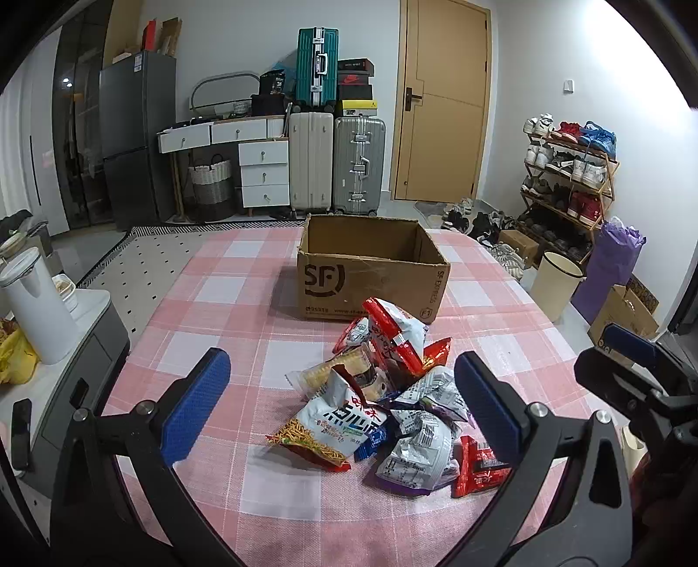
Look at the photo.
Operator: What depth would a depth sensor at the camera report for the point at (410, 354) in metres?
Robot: 0.30 m.
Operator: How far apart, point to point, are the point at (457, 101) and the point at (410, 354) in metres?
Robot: 2.99 m.
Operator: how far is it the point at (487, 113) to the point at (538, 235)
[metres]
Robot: 1.63 m.
